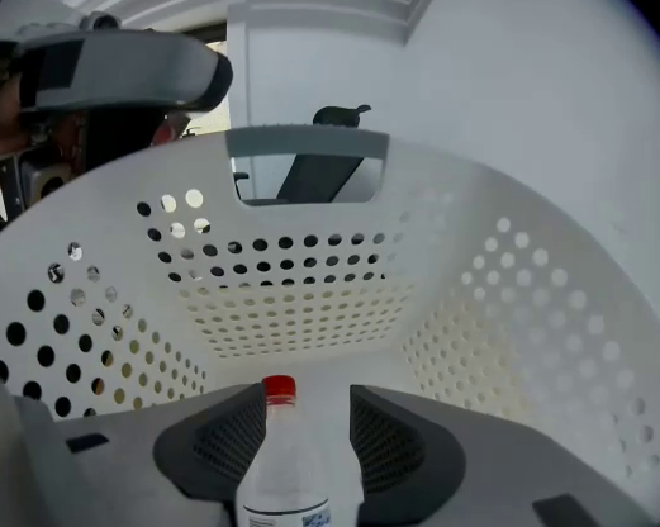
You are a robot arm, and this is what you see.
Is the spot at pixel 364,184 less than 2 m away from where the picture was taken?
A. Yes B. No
A.
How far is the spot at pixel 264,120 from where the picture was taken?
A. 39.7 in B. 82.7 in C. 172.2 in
A.
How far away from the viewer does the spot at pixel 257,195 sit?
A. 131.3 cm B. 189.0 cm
A.
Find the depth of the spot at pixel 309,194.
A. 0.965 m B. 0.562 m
A.
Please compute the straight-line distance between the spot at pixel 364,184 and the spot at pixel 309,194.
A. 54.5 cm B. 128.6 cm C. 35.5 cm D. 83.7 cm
A.
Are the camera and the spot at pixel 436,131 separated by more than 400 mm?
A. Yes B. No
A.
